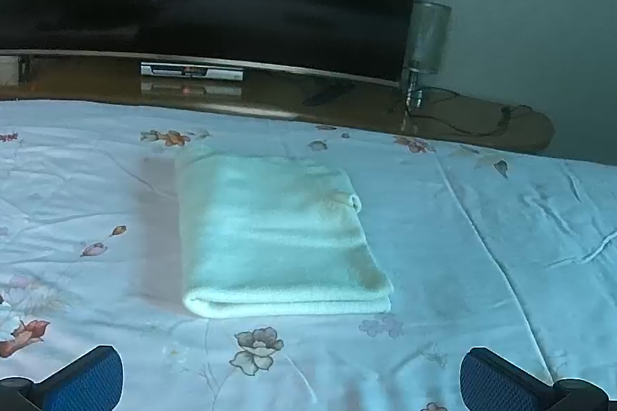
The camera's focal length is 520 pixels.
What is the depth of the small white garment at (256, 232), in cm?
50.6
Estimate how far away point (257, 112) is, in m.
1.179
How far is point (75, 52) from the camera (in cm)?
124.3
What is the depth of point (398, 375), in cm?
38.8
